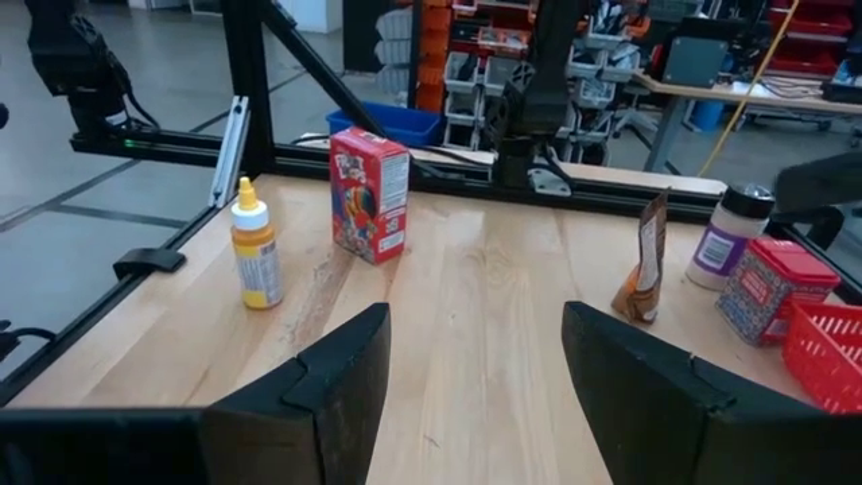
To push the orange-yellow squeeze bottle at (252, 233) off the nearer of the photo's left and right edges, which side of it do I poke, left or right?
right
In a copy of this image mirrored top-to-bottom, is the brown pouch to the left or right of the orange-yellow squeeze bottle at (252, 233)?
right
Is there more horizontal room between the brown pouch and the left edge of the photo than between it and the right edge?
yes
